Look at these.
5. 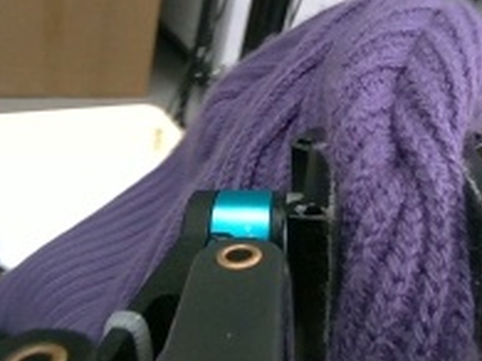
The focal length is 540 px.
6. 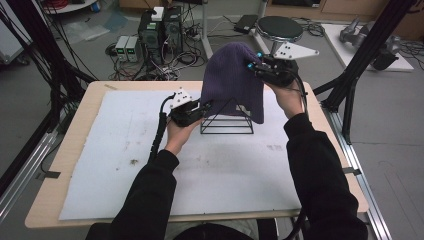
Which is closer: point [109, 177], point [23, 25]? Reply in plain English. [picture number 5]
Point [109, 177].
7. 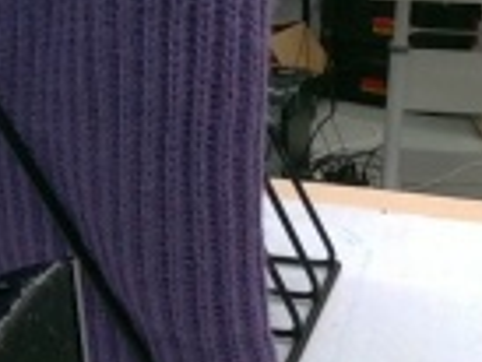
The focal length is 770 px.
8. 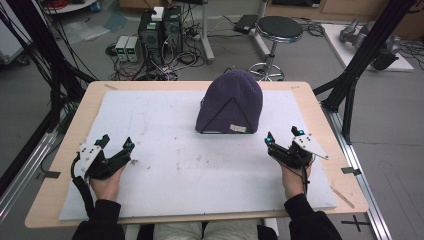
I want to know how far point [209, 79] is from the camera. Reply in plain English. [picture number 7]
Roughly 177 mm.
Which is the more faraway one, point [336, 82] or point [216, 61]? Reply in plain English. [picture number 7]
Point [336, 82].
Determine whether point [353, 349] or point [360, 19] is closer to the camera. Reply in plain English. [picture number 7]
Point [353, 349] is nearer the lens.
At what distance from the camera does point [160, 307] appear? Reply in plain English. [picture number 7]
198 mm, roughly.
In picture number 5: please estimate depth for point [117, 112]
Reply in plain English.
The camera is 770 mm from point [117, 112].
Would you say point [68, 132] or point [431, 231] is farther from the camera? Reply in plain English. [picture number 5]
Farther: point [68, 132]
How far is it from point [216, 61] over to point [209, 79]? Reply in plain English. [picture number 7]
Approximately 4 mm.
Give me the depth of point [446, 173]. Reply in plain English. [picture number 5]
Somewhere near 84 mm.
